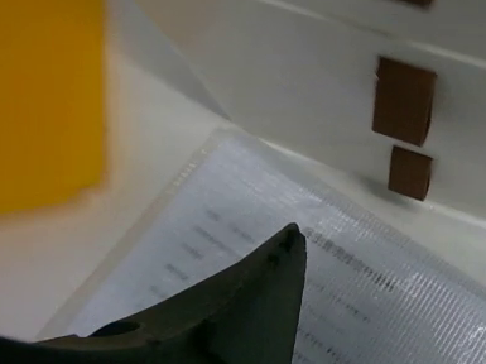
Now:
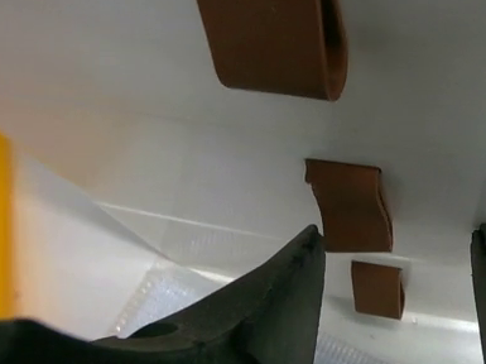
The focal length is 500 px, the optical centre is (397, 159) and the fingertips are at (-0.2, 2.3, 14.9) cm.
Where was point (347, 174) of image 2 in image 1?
[408, 75]
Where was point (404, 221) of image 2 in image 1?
[444, 123]
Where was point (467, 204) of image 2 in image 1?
out of view
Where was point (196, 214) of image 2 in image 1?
[263, 88]
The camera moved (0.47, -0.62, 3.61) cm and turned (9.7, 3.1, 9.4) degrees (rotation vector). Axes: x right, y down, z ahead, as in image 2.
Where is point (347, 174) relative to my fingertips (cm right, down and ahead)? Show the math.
Same point in image 1: (408, 75)
Lens distortion: small
With the camera's turn undone = (408, 75) rotated by (-9.7, -3.1, -9.4) degrees = (374, 162)
Shift in x = 374 - 347 = 27 px
Pixels from centre = 374 - 397 = -23 px
Depth = (focal length · move right - pixels from centre · move ahead) / shift = (500 · 0.47 - (-23) · 3.61) / 27 = (235 - (-83.03)) / 27 = 318.03 / 27 = 11.8 cm
Right of the camera = (x - centre x) · depth / focal length = (347 - 397) · 11.8 / 500 = -1.2 cm
Down from the camera = (y - centre y) · depth / focal length = (174 - 159) · 11.8 / 500 = 0.4 cm
Offset = (right, down, depth) - fingertips = (-1.2, 0.4, 11.8) - (-0.2, 2.3, 14.9) = (-1.0, -1.9, -3.1) cm
Between the fingers? no
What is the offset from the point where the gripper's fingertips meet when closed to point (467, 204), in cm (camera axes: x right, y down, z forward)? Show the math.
Same point in image 1: out of view, so can't triangulate
Depth ≈ 13.0 cm
Right of the camera = (x - centre x) · depth / focal length = (467 - 397) · 13.0 / 500 = 1.8 cm
Down from the camera = (y - centre y) · depth / focal length = (204 - 159) · 13.0 / 500 = 1.2 cm
Offset = (right, down, depth) - fingertips = (1.8, 1.2, 13.0) - (-0.2, 2.3, 14.9) = (2.0, -1.1, -1.9) cm
Between the fingers? no
